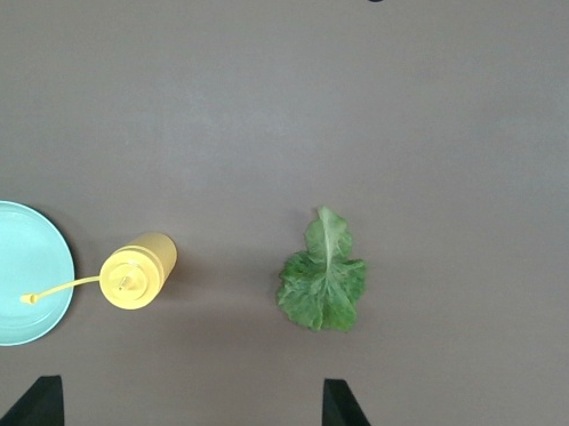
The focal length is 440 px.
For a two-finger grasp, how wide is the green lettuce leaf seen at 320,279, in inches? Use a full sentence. Measured across, the green lettuce leaf seen at 320,279 comes to 4.3 in.
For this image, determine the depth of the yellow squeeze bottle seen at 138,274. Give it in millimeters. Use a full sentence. The distance from the camera to the yellow squeeze bottle seen at 138,274 is 438 mm.
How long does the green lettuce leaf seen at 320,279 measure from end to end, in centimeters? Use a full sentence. The span of the green lettuce leaf seen at 320,279 along its longest direction is 15.8 cm.
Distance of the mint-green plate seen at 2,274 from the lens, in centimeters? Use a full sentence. Measured from the camera, the mint-green plate seen at 2,274 is 61.1 cm away.
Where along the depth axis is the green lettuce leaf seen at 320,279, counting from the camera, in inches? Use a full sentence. The distance between the lens and the green lettuce leaf seen at 320,279 is 23.3 in.
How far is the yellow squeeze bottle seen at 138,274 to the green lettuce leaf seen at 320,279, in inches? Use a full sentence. Measured point to point, the yellow squeeze bottle seen at 138,274 and the green lettuce leaf seen at 320,279 are 10.3 in apart.
